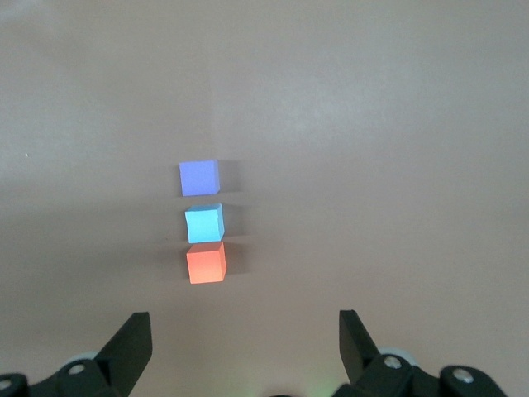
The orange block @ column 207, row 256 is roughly 7 centimetres across.
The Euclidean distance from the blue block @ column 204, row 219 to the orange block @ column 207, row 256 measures 7 centimetres.
